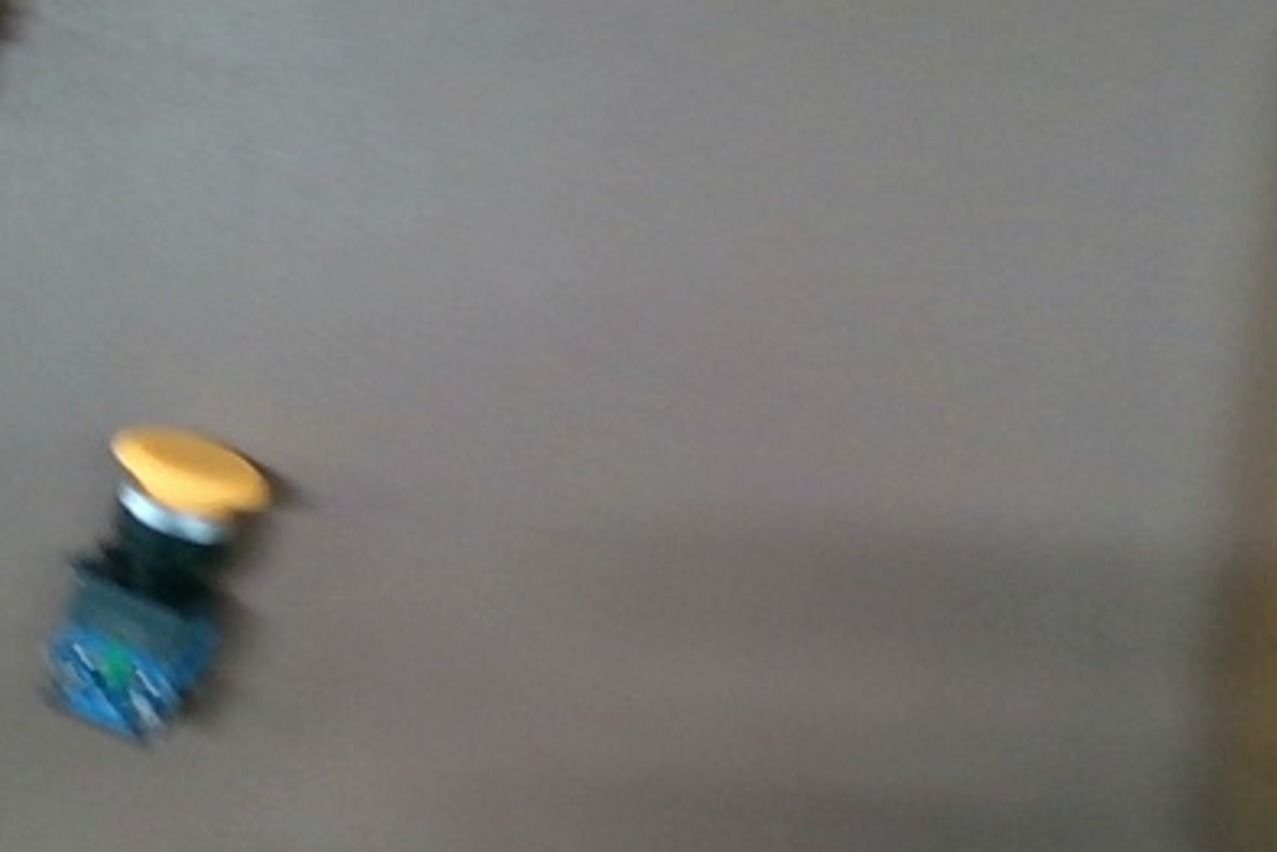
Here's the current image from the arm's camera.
Please tell me how long the yellow button at [202, 477] is. Answer in m. A rough figure will do. Format: JSON
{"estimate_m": 0.04}
What's the range from the camera to the yellow button at [202, 477]? Answer in m. A rough figure will do. Format: JSON
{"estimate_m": 0.33}
